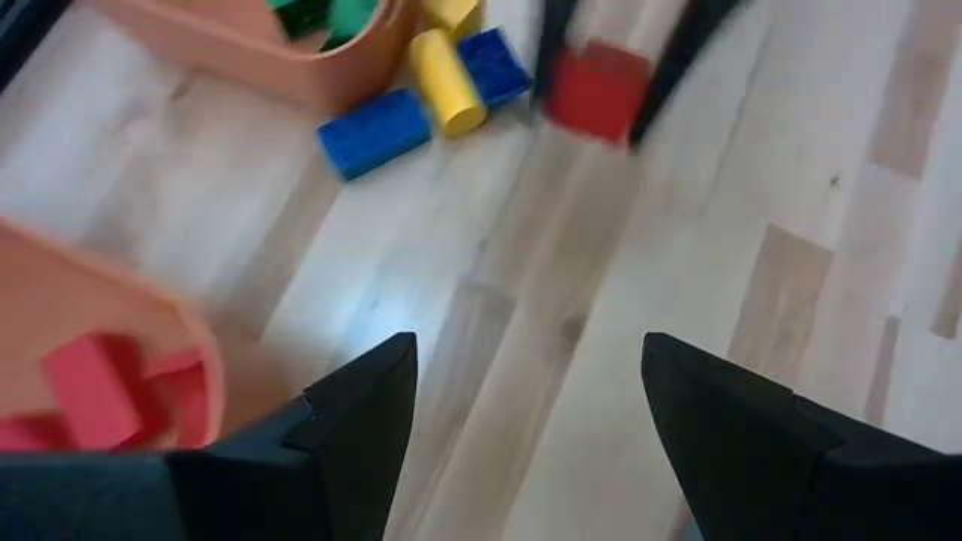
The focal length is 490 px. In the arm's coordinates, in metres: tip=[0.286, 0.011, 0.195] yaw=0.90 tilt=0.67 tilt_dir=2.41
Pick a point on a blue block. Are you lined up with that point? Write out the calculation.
Blue block: pixel (376, 134)
Spot straight below the gripper: (488, 407)
Gap right in the picture ≈ -0.070 m
Gap up in the picture ≈ 0.159 m
Picture right, in the arm's axes = (cos(yaw), sin(yaw)) = (cos(0.90), sin(0.90)) = (0.622, 0.783)
Picture up, in the arm's axes = (-sin(yaw), cos(yaw)) = (-0.783, 0.622)
Move = gap right · picture right + gap up · picture up = -0.070 · (0.622, 0.783) + 0.159 · (-0.783, 0.622) = (-0.168, 0.044) m
Target = tip + move = (0.286, 0.011) + (-0.168, 0.044) = (0.118, 0.055) m
Distance to move = √((-0.168)² + 0.044²) = 0.174 m
Lined up (within 0.02 m)? 0.174 ≥ 0.02, so no
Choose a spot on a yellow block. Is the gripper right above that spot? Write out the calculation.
Yellow block: pixel (448, 80)
Spot straight below the gripper: (488, 407)
Gap right in the picture ≈ -0.027 m
Gap up in the picture ≈ 0.190 m
Picture right, in the arm's axes = (cos(yaw), sin(yaw)) = (cos(0.90), sin(0.90)) = (0.622, 0.783)
Picture up, in the arm's axes = (-sin(yaw), cos(yaw)) = (-0.783, 0.622)
Move = gap right · picture right + gap up · picture up = -0.027 · (0.622, 0.783) + 0.190 · (-0.783, 0.622) = (-0.166, 0.097) m
Target = tip + move = (0.286, 0.011) + (-0.166, 0.097) = (0.120, 0.108) m
Distance to move = √((-0.166)² + 0.097²) = 0.192 m
Lined up (within 0.02 m)? 0.192 ≥ 0.02, so no
